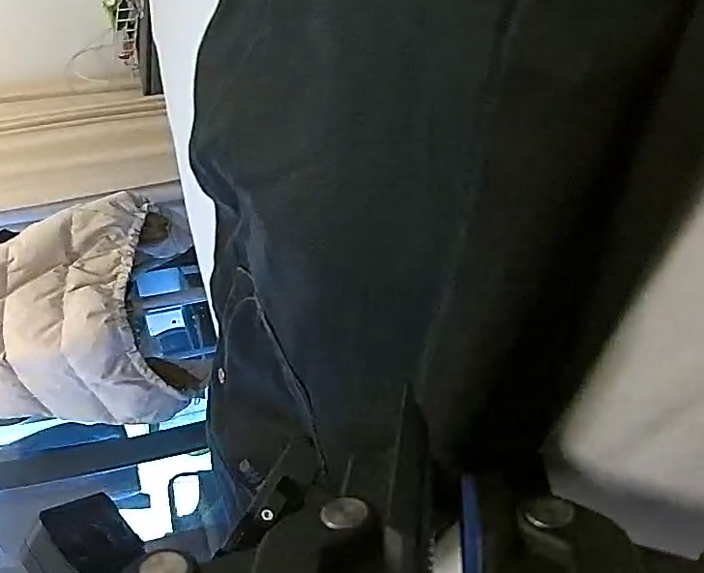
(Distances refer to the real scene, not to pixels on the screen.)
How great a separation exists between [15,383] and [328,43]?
1.32m

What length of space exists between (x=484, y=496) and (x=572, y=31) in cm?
7.6

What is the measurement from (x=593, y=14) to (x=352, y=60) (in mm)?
88

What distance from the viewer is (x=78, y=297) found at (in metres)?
1.21

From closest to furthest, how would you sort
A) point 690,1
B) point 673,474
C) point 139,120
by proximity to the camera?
point 690,1, point 673,474, point 139,120

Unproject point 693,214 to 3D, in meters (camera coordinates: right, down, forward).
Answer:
(0.053, -0.011, 0.081)

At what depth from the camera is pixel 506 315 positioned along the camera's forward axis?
0.10 metres

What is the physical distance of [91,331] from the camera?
3.877 ft

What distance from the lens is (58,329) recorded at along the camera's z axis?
3.892 ft

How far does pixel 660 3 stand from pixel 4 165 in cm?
198.2

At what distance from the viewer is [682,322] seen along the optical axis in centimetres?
8.7

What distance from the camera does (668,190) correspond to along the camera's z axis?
82mm

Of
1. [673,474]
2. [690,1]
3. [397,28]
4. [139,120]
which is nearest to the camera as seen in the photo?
[690,1]

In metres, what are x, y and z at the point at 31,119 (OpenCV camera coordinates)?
(-1.114, -0.532, 1.756)

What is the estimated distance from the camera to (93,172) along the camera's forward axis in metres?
1.71

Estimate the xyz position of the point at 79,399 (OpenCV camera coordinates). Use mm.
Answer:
(-626, 260, 1238)

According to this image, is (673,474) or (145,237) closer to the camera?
(673,474)

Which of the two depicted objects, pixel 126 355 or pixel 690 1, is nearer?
pixel 690 1

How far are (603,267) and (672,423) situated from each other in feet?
0.10

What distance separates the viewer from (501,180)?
96 mm

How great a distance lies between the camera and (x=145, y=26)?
169.7 centimetres

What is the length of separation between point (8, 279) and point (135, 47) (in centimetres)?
100.8

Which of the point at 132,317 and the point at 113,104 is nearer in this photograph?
the point at 132,317
